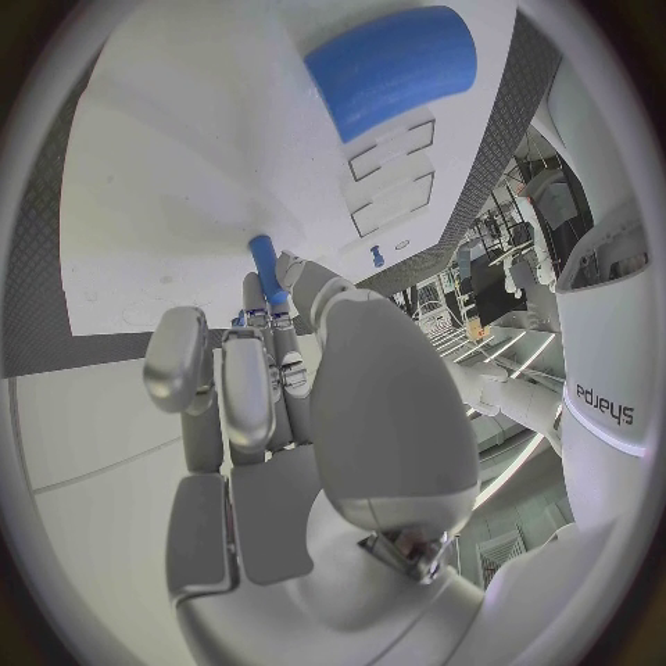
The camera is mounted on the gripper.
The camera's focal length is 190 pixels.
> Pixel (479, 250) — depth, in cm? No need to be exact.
I'd estimate 160 centimetres.
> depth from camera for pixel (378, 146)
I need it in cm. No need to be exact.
Depth: 8 centimetres.
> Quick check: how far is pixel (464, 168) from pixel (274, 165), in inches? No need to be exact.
I'd say 6 inches.
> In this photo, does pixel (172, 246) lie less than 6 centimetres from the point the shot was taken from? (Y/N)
N
